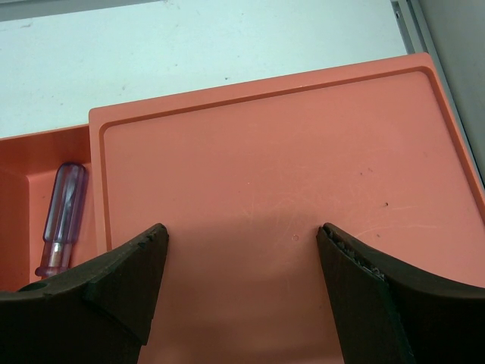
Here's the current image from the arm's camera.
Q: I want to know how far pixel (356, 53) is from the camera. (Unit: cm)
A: 34.0 cm
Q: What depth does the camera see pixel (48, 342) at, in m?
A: 0.058 m
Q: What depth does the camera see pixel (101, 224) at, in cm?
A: 15.0 cm
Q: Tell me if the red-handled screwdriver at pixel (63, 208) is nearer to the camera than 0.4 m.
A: yes
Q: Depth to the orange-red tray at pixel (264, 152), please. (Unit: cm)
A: 15.9 cm
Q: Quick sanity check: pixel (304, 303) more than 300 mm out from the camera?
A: no
